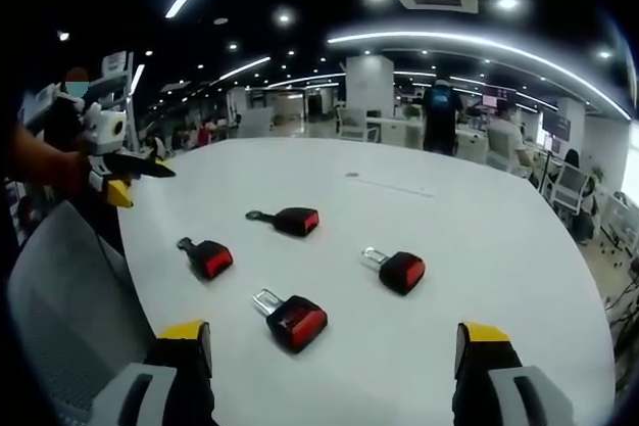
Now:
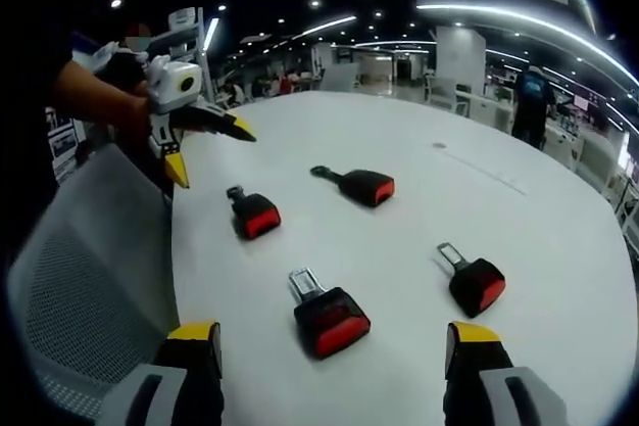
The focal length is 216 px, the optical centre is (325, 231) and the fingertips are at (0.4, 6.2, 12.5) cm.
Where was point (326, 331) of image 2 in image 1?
[297, 326]
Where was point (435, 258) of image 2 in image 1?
[362, 261]
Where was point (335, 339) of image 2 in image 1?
[305, 332]
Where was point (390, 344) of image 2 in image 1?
[346, 329]
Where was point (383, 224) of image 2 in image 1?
[314, 247]
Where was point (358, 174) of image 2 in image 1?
[288, 211]
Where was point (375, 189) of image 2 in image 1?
[303, 221]
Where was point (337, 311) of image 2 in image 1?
[300, 309]
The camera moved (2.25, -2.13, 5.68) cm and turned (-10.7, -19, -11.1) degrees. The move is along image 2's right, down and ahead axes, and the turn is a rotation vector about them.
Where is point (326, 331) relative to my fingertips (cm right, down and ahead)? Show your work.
In image 1: (297, 326)
Lens distortion: small
Without the rotation = (297, 326) rotated by (10.7, 19, 11.1) degrees = (356, 281)
Shift in y = 281 − 331 = -50 px
Pixels from centre = 281 − 231 = 50 px
Depth = (focal length × move down − pixels from centre × move ahead) / shift = (216 × (-2.13) − 50 × 5.68) / (-50) = (-460.08 − 284) / (-50) = -744.08 / (-50) = 14.9 cm
Right of the camera ≈ 0.1 cm
Down from the camera ≈ 7.5 cm
Offset = (right, down, depth) − fingertips = (0.1, 7.5, 14.9) − (0.4, 6.2, 12.5) = (-0.3, 1.3, 2.4) cm
Would closing now pinch that exact spot? no
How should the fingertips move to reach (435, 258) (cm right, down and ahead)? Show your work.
In image 1: (362, 261)
Lens distortion: too large to triangulate
Estimated depth ≈ 21.4 cm
Right of the camera ≈ 12.0 cm
Down from the camera ≈ 3.0 cm
Offset = (right, down, depth) − fingertips = (12.0, 3.0, 21.4) − (0.4, 6.2, 12.5) = (11.6, -3.2, 8.9) cm
Would closing now pinch that exact spot? no
